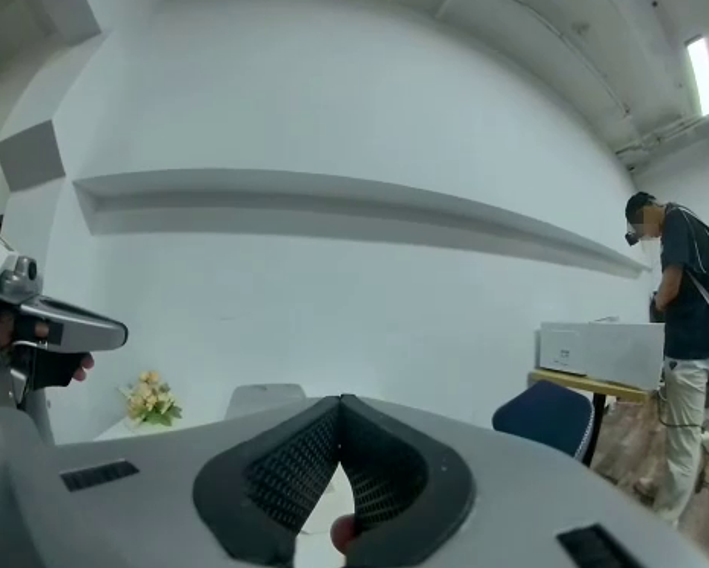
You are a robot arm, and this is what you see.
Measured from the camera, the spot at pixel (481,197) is 81.4 centimetres away.
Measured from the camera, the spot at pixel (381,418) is 8.7 centimetres away.
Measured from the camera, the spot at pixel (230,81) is 59.3 centimetres away.
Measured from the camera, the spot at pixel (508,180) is 88.8 centimetres away.
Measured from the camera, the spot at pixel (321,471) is 8.6 centimetres away.
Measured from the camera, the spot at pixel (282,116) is 63.0 centimetres away.
